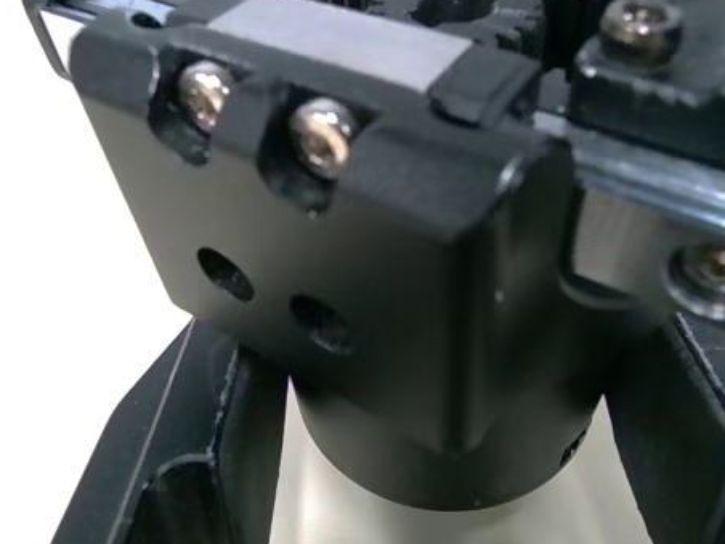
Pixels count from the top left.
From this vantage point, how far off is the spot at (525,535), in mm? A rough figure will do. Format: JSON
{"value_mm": 91}
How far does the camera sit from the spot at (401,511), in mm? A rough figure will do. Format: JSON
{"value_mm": 96}
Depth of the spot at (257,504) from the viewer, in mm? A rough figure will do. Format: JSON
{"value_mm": 73}
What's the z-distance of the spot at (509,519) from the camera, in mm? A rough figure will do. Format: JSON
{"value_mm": 92}
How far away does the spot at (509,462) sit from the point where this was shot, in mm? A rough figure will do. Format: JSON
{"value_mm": 76}
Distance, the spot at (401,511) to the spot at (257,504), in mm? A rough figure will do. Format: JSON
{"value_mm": 31}
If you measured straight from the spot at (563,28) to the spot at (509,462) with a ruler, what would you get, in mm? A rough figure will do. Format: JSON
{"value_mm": 50}
